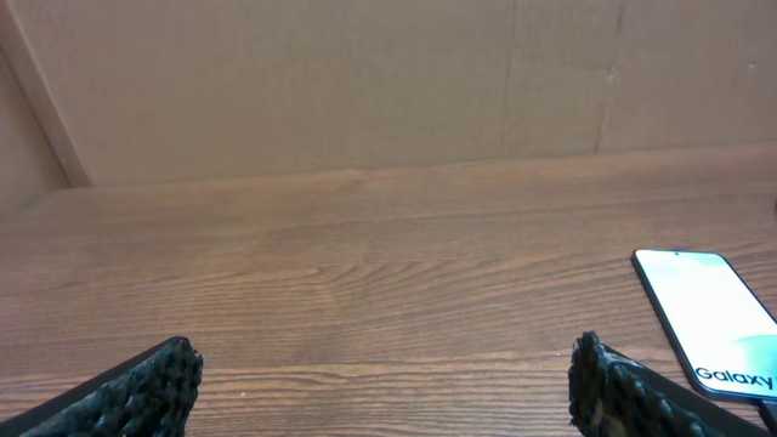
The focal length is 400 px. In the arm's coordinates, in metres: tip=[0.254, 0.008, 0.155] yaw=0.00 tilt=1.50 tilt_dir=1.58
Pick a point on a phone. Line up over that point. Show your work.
Phone: pixel (719, 323)
Spot straight below the gripper: below the picture
Error right in the picture ≈ 0.233 m
Error up in the picture ≈ 0.146 m
Picture right, in the arm's axes = (cos(yaw), sin(yaw)) = (cos(0.00), sin(0.00)) = (1.000, 0.000)
Picture up, in the arm's axes = (-sin(yaw), cos(yaw)) = (0.000, 1.000)
Move = error right * picture right + error up * picture up = 0.233 * (1.000, 0.000) + 0.146 * (0.000, 1.000) = (0.233, 0.146) m
Goal = tip + move = (0.254, 0.008) + (0.233, 0.146) = (0.487, 0.154) m
Distance to move = sqrt(0.233^2 + 0.146^2) = 0.275 m
Lined up to begin with (within 0.02 m)? 0.275 >= 0.02, so no
